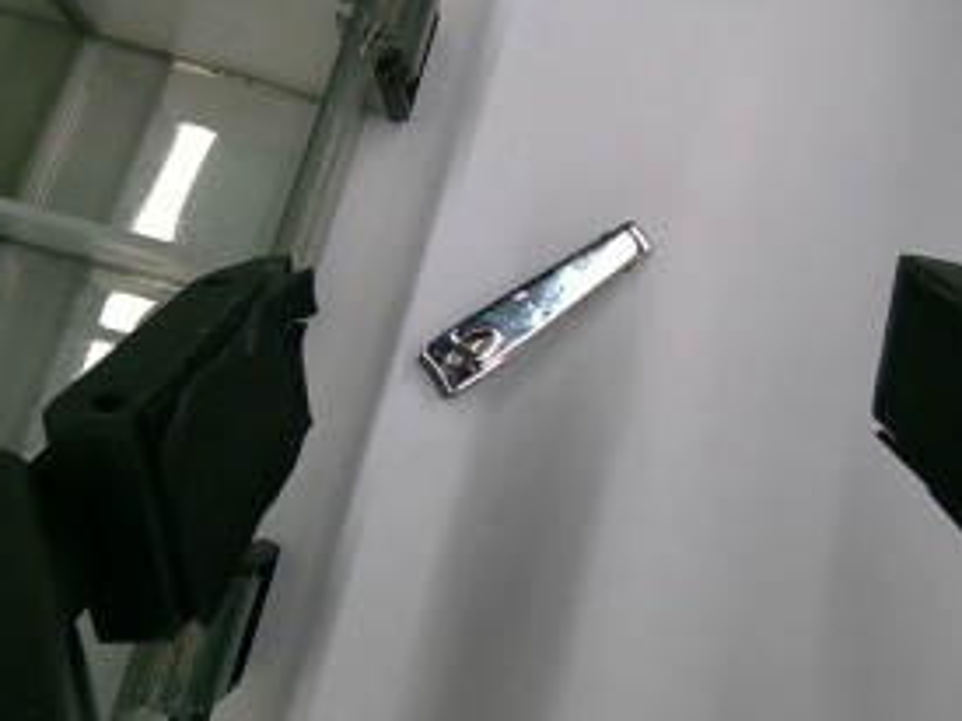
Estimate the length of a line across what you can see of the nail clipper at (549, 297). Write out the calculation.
Real size ≈ 5.8 cm
Edges: (432, 376), (645, 234)
Apparent size = √((645 − 432)² + (376 − 234)²) = 256 px
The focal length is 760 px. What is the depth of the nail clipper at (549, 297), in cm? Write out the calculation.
Depth = focal length × real size ÷ apparent size = 760 × 5.8 ÷ 256 = 17.2 cm
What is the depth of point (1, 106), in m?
0.145
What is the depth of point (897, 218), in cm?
18.5
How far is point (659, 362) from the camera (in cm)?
17.1
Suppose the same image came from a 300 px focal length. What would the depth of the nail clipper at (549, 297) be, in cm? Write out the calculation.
Depth = focal length × real size ÷ apparent size = 300 × 5.8 ÷ 256 = 6.8 cm
